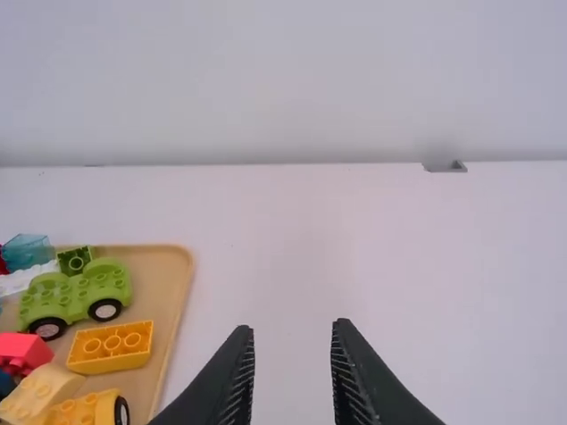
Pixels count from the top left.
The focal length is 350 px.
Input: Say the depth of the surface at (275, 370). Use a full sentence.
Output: The range from the camera to the surface at (275, 370) is 29.6 cm.
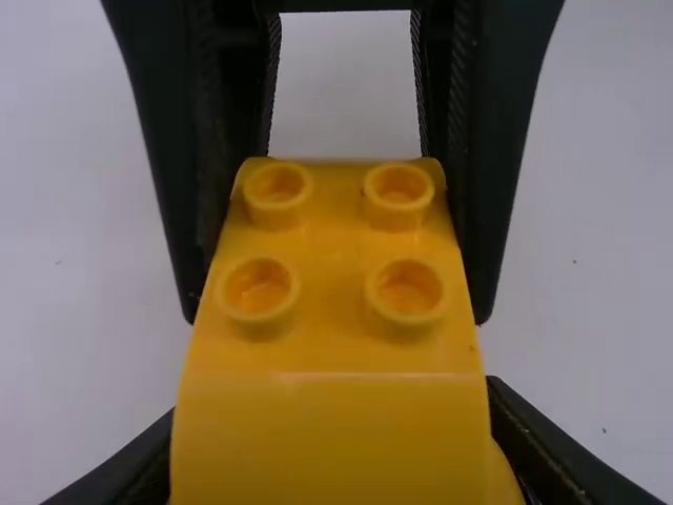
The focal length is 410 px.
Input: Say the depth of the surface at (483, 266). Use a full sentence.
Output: The range from the camera to the surface at (483, 266) is 6.0 cm.
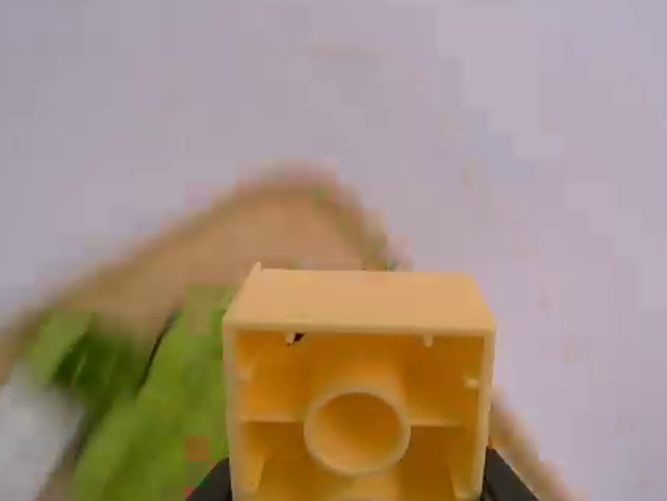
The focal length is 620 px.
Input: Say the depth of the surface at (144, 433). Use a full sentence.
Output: The range from the camera to the surface at (144, 433) is 21.9 cm.
